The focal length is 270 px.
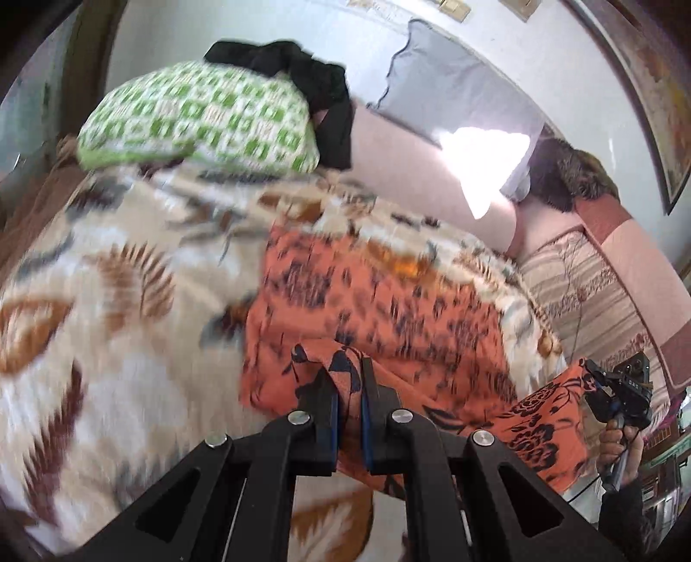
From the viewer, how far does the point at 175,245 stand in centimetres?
30.9

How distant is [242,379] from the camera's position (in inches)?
9.55

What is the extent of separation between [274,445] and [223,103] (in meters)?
0.512

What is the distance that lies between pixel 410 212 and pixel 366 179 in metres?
0.152

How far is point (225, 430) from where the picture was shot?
20.6 cm

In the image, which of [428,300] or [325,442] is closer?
[325,442]

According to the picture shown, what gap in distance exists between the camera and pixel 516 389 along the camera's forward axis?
42.4cm

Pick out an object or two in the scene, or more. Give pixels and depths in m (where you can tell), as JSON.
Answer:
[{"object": "blanket-covered bed", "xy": [108, 302]}, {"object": "orange patterned garment", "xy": [379, 302], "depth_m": 0.394}]

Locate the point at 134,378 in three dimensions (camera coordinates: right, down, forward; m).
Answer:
(-0.197, 0.077, 0.183)

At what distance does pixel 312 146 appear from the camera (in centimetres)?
49.7

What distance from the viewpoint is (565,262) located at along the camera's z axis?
687 mm

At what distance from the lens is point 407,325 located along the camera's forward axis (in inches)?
15.09

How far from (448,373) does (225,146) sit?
528mm

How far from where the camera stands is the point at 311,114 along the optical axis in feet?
1.824

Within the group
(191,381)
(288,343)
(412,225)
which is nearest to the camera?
(191,381)

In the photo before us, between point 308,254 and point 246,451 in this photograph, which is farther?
point 308,254

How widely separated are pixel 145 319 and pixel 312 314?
0.199 m

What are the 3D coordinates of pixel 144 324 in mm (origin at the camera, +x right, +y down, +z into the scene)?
(-210, 29, 221)
